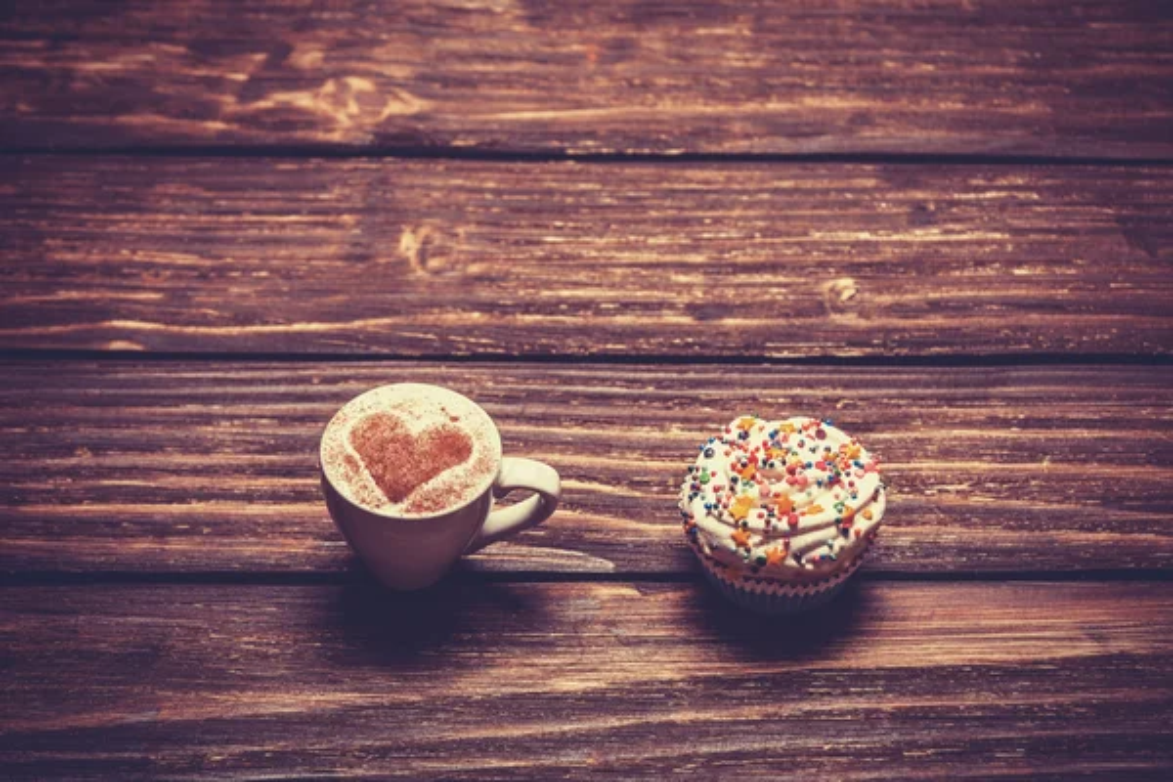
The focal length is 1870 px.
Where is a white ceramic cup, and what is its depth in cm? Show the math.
Position in the image: (446, 526)
Endpoints: (350, 546), (556, 476)
Apparent span = sqrt((556 - 350)**2 + (546 - 476)**2) = 218 px
True span ~ 8.5 cm
Depth = focal length * true span / apparent span = 1870 * 8.5 / 218 = 72.9 cm
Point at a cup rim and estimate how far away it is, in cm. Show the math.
Position in the image: (429, 515)
Endpoints: (319, 460), (501, 452)
Apparent span = sqrt((501 - 319)**2 + (460 - 452)**2) = 182 px
True span ~ 7.2 cm
Depth = focal length * true span / apparent span = 1870 * 7.2 / 182 = 74.0 cm
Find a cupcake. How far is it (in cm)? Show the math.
Position in the image: (781, 511)
Endpoints: (700, 560), (874, 458)
Apparent span = sqrt((874 - 700)**2 + (560 - 458)**2) = 202 px
True span ~ 8.1 cm
Depth = focal length * true span / apparent span = 1870 * 8.1 / 202 = 75.0 cm
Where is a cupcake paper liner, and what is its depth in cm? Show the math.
Position in the image: (777, 589)
Endpoints: (710, 583), (841, 591)
Apparent span = sqrt((841 - 710)**2 + (591 - 583)**2) = 131 px
True span ~ 5.3 cm
Depth = focal length * true span / apparent span = 1870 * 5.3 / 131 = 75.7 cm
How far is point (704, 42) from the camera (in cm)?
97.7
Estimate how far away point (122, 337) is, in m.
0.842
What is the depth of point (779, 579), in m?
0.740
